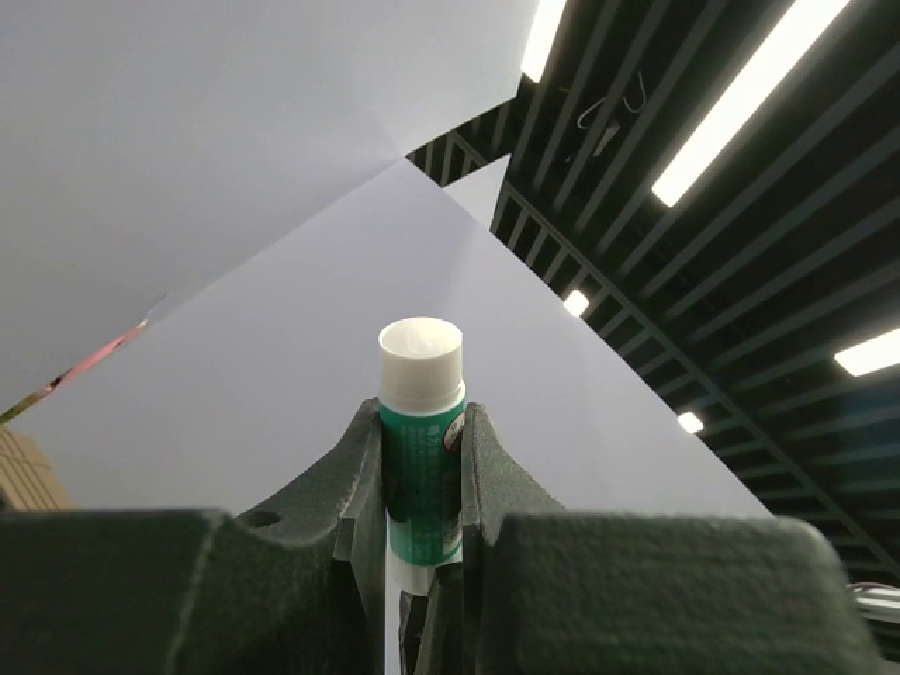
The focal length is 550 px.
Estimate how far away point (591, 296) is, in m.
3.035
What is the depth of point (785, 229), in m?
1.881
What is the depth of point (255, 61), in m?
0.666
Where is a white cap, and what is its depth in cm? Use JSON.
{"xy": [419, 348], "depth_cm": 11.5}
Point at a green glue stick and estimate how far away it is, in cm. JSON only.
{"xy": [423, 387], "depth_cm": 11.6}
